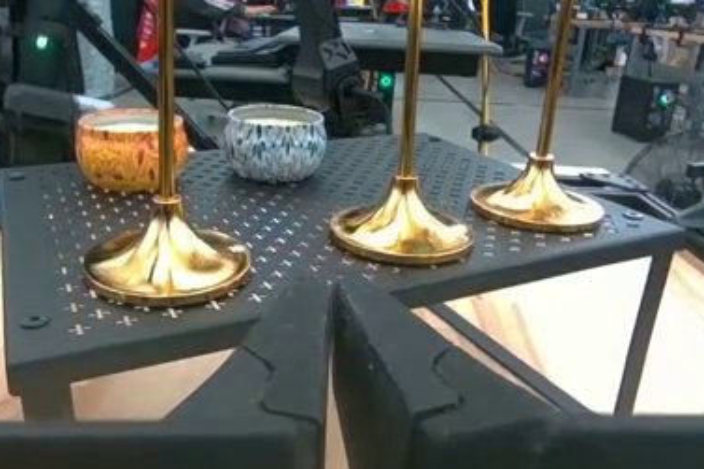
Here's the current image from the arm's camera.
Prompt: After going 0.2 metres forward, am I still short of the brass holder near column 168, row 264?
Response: Nope.

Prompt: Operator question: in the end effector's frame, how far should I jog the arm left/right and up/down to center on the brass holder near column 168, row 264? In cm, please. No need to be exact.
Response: Left 5 centimetres, then down 5 centimetres.

